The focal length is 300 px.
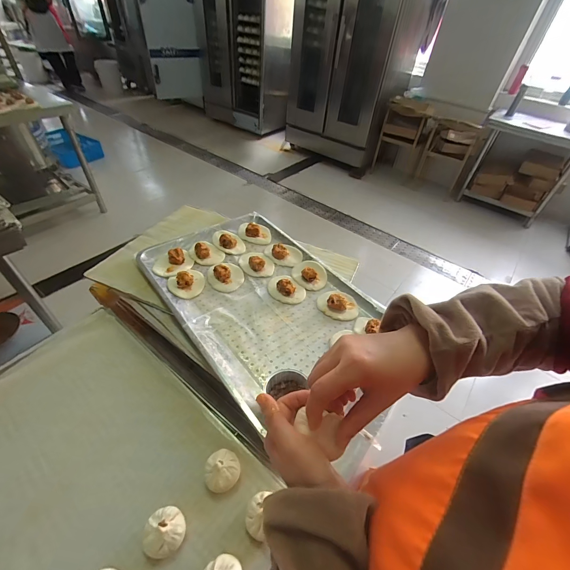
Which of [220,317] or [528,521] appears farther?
[220,317]

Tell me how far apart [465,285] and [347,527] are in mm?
2154

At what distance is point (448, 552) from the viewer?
167 mm

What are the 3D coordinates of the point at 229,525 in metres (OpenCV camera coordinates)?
(-0.082, 0.356, 0.435)

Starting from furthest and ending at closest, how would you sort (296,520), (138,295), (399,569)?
(138,295)
(296,520)
(399,569)

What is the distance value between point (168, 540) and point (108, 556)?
0.311 ft

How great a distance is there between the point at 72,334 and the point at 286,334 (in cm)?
44.0

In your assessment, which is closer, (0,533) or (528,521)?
(528,521)

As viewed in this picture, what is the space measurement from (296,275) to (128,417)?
475 millimetres

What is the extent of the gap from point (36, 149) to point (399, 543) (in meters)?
2.44

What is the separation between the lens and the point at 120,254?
0.76m

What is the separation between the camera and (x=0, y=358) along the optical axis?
3.690ft

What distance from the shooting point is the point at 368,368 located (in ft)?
0.86

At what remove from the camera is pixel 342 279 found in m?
0.76

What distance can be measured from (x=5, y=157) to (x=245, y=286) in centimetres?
196.2

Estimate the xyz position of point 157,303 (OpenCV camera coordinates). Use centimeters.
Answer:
(-28.6, 4.4, 66.7)

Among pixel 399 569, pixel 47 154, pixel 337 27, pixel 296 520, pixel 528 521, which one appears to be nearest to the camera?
pixel 528 521

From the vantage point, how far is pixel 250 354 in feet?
1.96

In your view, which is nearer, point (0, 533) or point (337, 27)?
point (0, 533)

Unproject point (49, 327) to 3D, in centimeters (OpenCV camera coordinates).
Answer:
(-93.0, 17.2, 118.1)

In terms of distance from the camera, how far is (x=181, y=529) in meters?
0.41

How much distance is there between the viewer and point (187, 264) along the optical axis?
747mm

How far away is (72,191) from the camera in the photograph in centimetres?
189.9
